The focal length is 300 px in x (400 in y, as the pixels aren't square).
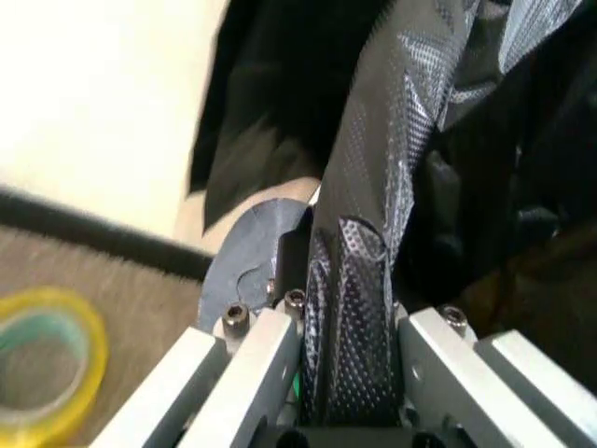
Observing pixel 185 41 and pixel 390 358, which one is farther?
pixel 185 41

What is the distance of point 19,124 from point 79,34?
114 mm

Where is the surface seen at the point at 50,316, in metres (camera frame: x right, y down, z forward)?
(-0.278, 0.077, 0.337)

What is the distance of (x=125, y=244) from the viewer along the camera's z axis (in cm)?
42.8

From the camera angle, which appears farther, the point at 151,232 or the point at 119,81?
the point at 151,232

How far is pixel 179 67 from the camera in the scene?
0.933 feet

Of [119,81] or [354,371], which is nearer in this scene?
[354,371]

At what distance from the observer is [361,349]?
8.3 centimetres

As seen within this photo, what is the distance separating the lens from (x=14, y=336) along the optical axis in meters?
0.324

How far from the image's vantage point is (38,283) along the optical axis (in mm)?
374

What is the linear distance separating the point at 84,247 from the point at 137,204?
104 millimetres

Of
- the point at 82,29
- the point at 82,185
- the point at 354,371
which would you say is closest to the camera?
the point at 354,371

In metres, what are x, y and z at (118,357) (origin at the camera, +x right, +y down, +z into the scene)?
(-0.231, 0.127, 0.389)

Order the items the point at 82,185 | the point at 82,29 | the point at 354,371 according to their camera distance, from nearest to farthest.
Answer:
1. the point at 354,371
2. the point at 82,29
3. the point at 82,185

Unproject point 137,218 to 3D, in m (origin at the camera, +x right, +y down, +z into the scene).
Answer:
(-0.216, -0.008, 0.407)

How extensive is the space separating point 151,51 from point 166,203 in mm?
162

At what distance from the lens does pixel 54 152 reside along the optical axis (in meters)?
0.329

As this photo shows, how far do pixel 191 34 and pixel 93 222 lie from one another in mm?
255

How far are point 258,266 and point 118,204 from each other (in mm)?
327

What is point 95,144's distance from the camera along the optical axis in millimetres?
327

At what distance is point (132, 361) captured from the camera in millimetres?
395

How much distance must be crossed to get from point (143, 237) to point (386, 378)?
42.1 cm

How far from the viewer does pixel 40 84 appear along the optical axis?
0.932 feet
